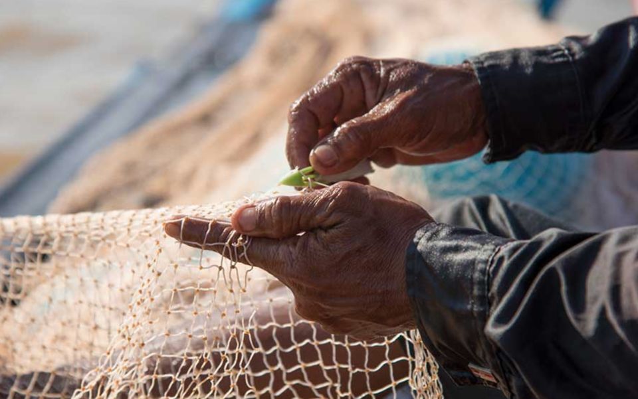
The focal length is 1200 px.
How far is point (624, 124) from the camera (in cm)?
99.9
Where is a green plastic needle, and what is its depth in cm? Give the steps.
Pixel: (299, 177)
Endpoints: (279, 182), (318, 174)
Size in pixels = √((318 - 279)² + (182 - 174)²) = 40 px
Real size ≈ 3.0 cm
Depth = focal length × real size / size in pixels = 1200 × 3.0 / 40 = 90.0 cm
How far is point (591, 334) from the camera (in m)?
0.741
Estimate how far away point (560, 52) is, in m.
0.996
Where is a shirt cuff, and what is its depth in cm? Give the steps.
Pixel: (452, 296)
Endpoints: (444, 224), (462, 384)
Size in pixels = √((462 - 444)² + (384 - 224)²) = 161 px
Real size ≈ 10.6 cm
Depth = focal length × real size / size in pixels = 1200 × 10.6 / 161 = 79.0 cm
